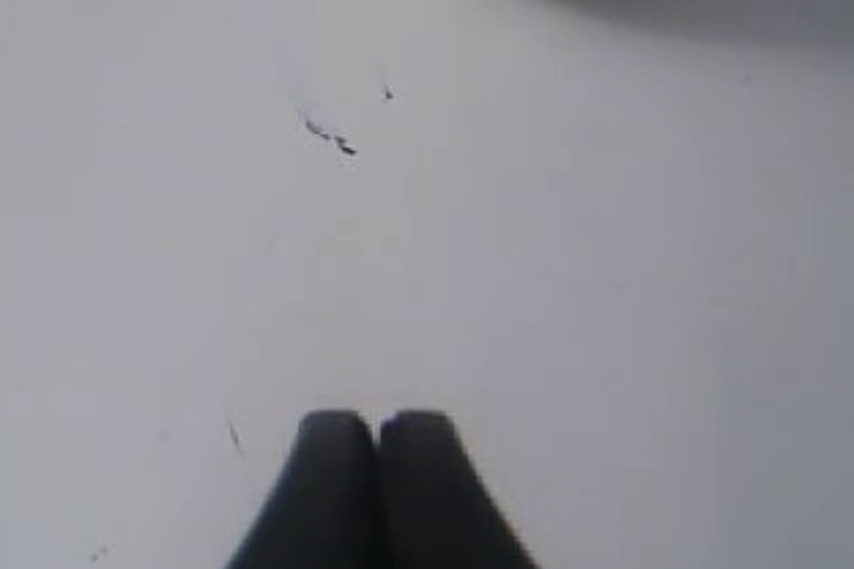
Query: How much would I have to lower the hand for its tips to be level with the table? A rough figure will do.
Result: 16 cm.
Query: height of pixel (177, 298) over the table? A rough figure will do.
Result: 0 cm.
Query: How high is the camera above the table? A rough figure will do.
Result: 28 cm.
